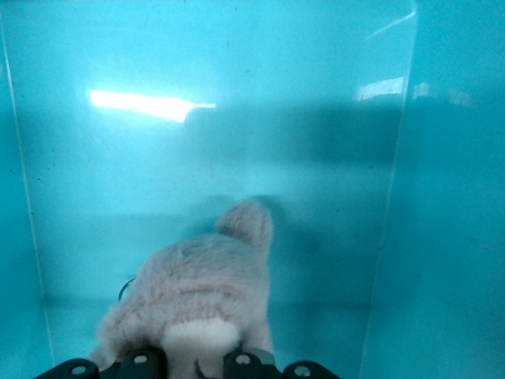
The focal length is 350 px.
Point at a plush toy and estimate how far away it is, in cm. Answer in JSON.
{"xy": [194, 305], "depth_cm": 12.8}
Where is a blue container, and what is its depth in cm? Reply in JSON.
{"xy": [103, 124], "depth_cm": 19.8}
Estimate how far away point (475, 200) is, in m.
0.14
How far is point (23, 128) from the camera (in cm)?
19.9
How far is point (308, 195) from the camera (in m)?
0.20
